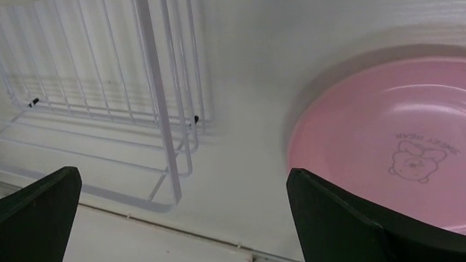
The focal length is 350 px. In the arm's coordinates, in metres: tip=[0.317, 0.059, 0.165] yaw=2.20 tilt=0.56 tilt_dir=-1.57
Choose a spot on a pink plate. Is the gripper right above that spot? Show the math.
Pink plate: at (383, 135)
Spot straight below the gripper: (279, 49)
Error right in the image: about 0.091 m
Error up in the image: about -0.059 m
Image right, in the arm's axes = (cos(yaw), sin(yaw)) = (cos(2.20), sin(2.20)) = (-0.589, 0.808)
Image up, in the arm's axes = (-sin(yaw), cos(yaw)) = (-0.808, -0.589)
Move = error right * image right + error up * image up = 0.091 * (-0.589, 0.808) + (-0.059) * (-0.808, -0.589) = (-0.006, 0.108) m
New position = tip + move = (0.317, 0.059) + (-0.006, 0.108) = (0.311, 0.167) m
Length of the move = sqrt((-0.006)^2 + 0.108^2) = 0.108 m
Lined up (within 0.02 m)? 0.108 >= 0.02, so no
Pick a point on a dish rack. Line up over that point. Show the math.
Dish rack: at (86, 74)
Spot straight below the gripper: (279, 49)
Error right in the image: about -0.211 m
Error up in the image: about -0.060 m
Image right, in the arm's axes = (cos(yaw), sin(yaw)) = (cos(2.20), sin(2.20)) = (-0.589, 0.808)
Image up, in the arm's axes = (-sin(yaw), cos(yaw)) = (-0.808, -0.589)
Move = error right * image right + error up * image up = -0.211 * (-0.589, 0.808) + (-0.060) * (-0.808, -0.589) = (0.173, -0.135) m
New position = tip + move = (0.317, 0.059) + (0.173, -0.135) = (0.490, -0.076) m
Length of the move = sqrt(0.173^2 + (-0.135)^2) = 0.219 m
Lined up already (within 0.02 m)? 0.219 >= 0.02, so no
